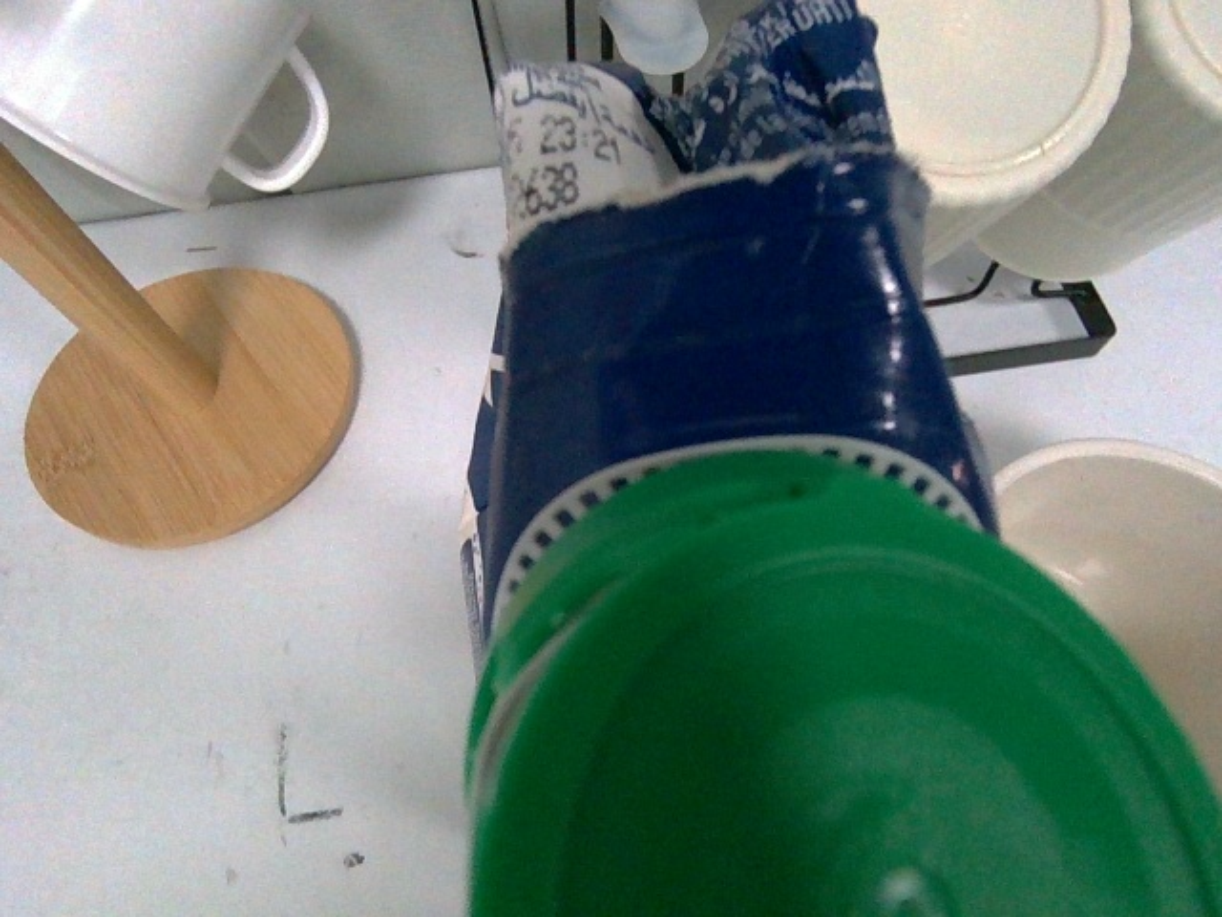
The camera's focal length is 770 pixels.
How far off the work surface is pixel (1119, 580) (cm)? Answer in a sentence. Pixel (1119, 580) is 3.8 centimetres above the work surface.
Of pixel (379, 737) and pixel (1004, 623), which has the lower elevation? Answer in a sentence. The one that's lower is pixel (379, 737).
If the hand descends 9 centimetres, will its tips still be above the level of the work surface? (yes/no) yes
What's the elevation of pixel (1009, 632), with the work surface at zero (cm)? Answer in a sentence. Pixel (1009, 632) is 19.1 centimetres above the work surface.
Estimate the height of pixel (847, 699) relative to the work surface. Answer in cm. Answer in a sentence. Pixel (847, 699) is 19.4 centimetres above the work surface.
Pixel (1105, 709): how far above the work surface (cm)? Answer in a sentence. Measured up from the work surface, pixel (1105, 709) is at 18.7 centimetres.
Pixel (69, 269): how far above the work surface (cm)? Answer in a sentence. Relative to the work surface, the height of pixel (69, 269) is 8.9 centimetres.
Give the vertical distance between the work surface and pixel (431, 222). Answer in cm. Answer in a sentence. Measured up from the work surface, pixel (431, 222) is at 0.0 centimetres.
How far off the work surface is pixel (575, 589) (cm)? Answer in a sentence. Measured up from the work surface, pixel (575, 589) is at 19.3 centimetres.
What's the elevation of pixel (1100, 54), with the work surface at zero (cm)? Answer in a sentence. Measured up from the work surface, pixel (1100, 54) is at 15.3 centimetres.
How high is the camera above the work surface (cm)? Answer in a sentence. The lens's height over the work surface is 25.7 centimetres.
